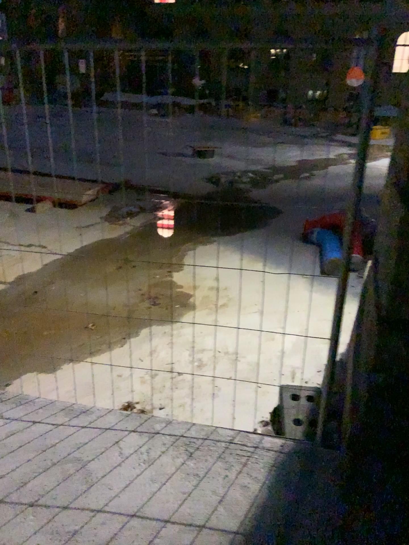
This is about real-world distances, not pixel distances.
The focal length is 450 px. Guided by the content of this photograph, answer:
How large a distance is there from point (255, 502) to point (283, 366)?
4.73ft

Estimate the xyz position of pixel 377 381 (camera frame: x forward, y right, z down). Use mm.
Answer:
(1947, 747, 494)

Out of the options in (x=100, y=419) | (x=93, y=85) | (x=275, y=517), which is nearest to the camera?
(x=275, y=517)

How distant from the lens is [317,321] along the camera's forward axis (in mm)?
3650

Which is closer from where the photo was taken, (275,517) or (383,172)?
(275,517)

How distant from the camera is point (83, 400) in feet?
8.81

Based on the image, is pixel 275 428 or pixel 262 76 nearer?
pixel 262 76

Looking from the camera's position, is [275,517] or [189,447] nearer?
[275,517]

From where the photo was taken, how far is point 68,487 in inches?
71.7

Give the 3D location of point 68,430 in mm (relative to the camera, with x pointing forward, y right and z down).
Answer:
(2145, -643, 776)

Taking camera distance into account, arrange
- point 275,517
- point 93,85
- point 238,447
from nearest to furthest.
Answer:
point 275,517, point 93,85, point 238,447

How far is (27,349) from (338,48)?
9.26 feet

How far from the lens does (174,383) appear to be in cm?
287

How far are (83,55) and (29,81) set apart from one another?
0.28 meters

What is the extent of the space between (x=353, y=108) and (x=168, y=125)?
720 mm

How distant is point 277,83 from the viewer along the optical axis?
5.59ft

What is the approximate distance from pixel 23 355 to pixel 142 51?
2347 millimetres

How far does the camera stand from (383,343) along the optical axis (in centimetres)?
192

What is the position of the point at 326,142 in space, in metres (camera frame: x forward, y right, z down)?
(1.75, 0.47, -0.48)

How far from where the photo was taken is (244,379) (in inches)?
117

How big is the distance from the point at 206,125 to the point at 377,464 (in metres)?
1.60

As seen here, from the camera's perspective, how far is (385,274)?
190cm

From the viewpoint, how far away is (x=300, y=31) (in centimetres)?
163
